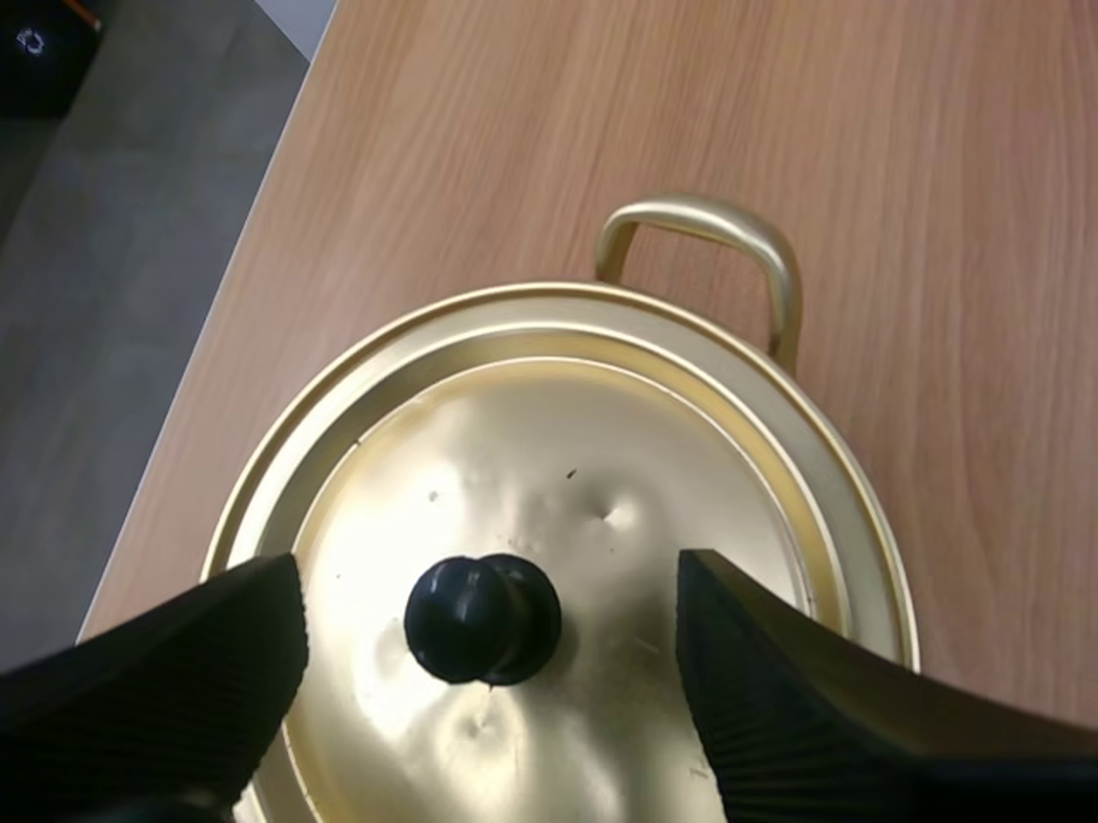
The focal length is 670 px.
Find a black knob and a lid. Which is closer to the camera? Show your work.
Black knob: pixel (482, 619), depth ≈ 12.4 cm
Lid: pixel (567, 498), depth ≈ 15.6 cm
Comparison: 12.4 < 15.6
Answer: black knob
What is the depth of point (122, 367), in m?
1.327
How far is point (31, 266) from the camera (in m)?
1.502
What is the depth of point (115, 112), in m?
1.578
